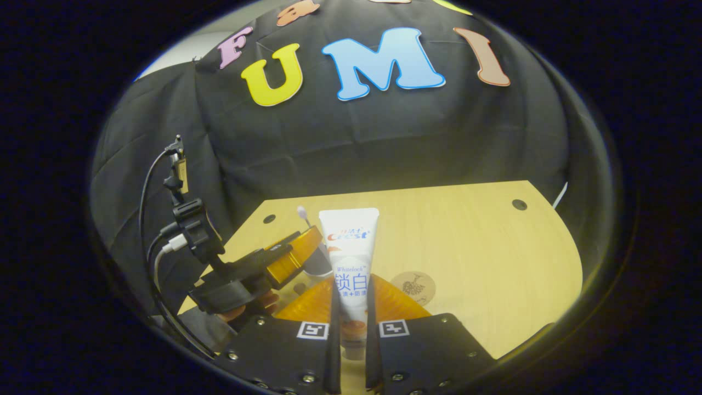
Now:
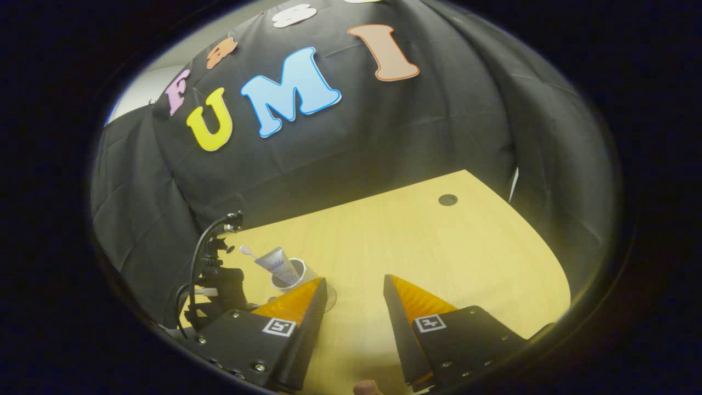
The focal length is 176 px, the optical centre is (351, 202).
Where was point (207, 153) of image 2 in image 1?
[260, 108]
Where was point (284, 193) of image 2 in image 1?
[350, 165]
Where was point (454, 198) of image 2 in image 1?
[524, 205]
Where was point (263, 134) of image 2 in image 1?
[342, 96]
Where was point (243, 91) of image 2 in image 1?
[325, 50]
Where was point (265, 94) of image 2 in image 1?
[354, 57]
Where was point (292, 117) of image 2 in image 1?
[384, 87]
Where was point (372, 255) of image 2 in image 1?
[465, 245]
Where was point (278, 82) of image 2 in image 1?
[374, 50]
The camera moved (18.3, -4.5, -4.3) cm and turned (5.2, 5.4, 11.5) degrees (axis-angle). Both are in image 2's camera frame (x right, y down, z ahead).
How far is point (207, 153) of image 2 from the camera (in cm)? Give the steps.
Match in image 1: (260, 108)
Lens distortion: too large to triangulate
Depth ≈ 60.4 cm
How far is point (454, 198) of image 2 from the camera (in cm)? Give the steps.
Match in image 1: (524, 205)
Lens distortion: too large to triangulate
Depth ≈ 41.6 cm
